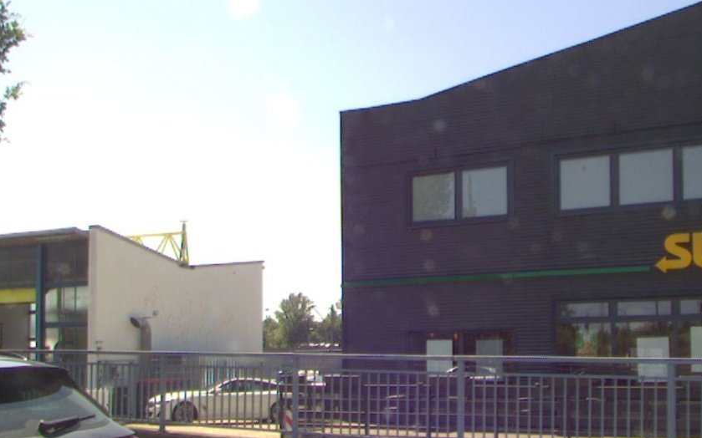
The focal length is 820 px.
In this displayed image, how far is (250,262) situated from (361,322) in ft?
61.1

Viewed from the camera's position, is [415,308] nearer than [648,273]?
No

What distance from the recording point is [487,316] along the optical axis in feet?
56.8

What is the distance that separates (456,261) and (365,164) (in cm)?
318

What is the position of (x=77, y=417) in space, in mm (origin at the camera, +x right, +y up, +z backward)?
(-1440, -1002, -4248)

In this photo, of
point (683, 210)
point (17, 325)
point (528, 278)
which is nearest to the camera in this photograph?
point (683, 210)

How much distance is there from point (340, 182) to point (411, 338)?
12.8 ft

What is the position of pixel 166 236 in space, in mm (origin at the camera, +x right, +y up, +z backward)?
(-7339, -717, -33125)

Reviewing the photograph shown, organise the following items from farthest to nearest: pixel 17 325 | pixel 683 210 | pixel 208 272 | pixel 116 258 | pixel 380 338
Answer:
pixel 17 325 > pixel 208 272 > pixel 116 258 > pixel 380 338 > pixel 683 210

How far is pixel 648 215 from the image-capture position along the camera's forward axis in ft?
53.3

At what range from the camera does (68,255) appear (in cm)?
3098

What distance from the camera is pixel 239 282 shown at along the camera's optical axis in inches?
1415

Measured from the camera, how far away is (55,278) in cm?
2901

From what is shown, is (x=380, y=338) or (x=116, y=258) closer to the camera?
(x=380, y=338)

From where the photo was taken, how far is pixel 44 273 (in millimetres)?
29154

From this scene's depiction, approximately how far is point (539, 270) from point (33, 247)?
64.9 feet

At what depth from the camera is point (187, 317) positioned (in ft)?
106

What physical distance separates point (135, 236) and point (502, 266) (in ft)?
66.7

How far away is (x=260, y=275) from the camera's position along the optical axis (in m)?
37.6

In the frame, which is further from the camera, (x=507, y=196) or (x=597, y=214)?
(x=507, y=196)

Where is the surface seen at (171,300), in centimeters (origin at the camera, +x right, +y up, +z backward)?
(-685, -301, -3145)

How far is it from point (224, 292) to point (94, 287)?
24.9ft

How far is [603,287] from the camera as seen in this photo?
53.8ft
